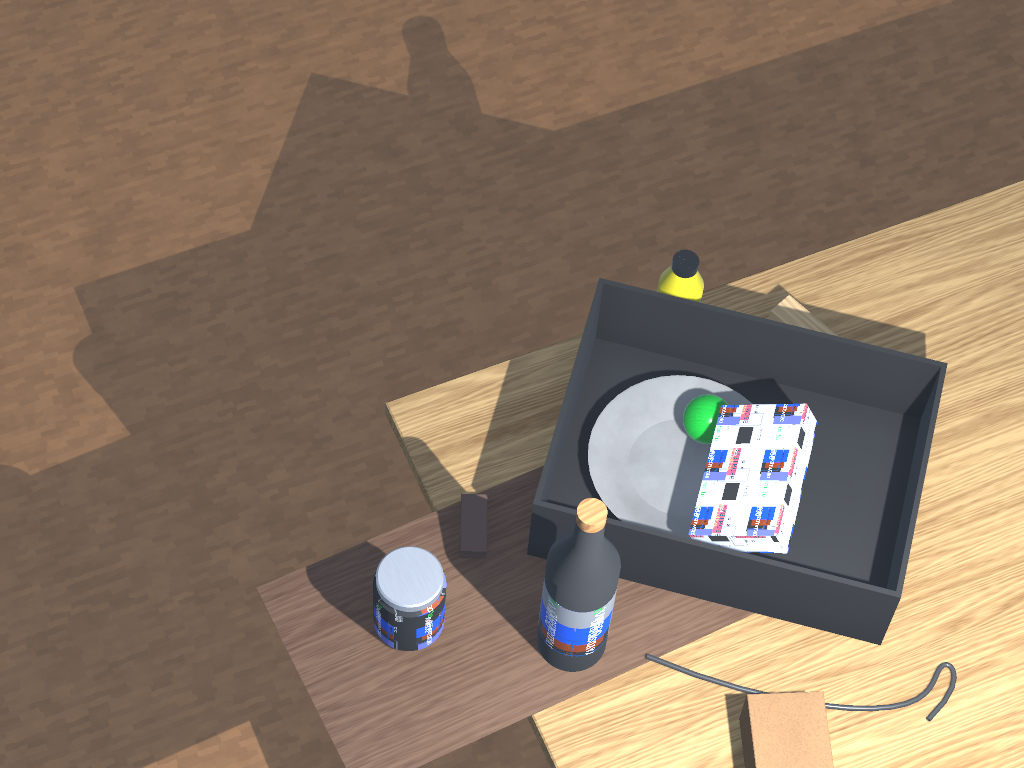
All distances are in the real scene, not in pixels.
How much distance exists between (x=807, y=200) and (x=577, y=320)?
1.476 feet

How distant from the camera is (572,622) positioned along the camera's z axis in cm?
248.1

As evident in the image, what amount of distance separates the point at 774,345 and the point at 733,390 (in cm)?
7.3

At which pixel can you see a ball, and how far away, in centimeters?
(702, 417), 268.9 centimeters

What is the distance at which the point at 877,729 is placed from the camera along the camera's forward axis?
2571 millimetres

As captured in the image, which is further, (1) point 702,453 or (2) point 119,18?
(2) point 119,18

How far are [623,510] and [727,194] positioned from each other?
4.392 feet

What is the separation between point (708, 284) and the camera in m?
3.815

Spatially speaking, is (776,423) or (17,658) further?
(17,658)

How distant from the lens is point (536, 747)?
3401 millimetres

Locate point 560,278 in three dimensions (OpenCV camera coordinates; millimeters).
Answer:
(77, -168, 3808)

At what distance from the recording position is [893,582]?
8.470 ft

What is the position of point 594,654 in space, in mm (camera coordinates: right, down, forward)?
(88, 290, 2566)

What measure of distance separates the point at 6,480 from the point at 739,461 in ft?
4.550

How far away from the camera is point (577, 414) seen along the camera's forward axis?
108.19 inches

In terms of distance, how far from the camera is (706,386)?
2750 mm

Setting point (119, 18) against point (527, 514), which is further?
point (119, 18)

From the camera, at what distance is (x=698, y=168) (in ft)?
12.895
